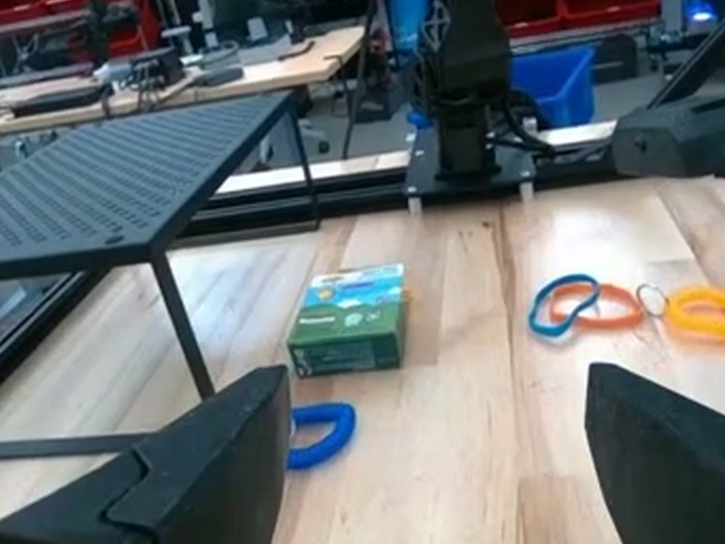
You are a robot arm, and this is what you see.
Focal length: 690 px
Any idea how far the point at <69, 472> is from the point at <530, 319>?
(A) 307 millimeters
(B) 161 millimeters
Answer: A
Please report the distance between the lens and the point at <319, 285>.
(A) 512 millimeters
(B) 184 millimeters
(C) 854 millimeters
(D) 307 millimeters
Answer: A
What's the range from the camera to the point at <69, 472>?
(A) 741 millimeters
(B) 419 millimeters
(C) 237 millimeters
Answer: B
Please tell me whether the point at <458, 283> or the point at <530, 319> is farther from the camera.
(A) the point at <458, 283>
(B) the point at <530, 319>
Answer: A
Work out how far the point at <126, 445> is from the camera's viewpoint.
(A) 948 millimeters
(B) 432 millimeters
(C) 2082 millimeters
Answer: B
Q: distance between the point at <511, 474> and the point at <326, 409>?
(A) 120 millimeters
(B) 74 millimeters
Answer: A
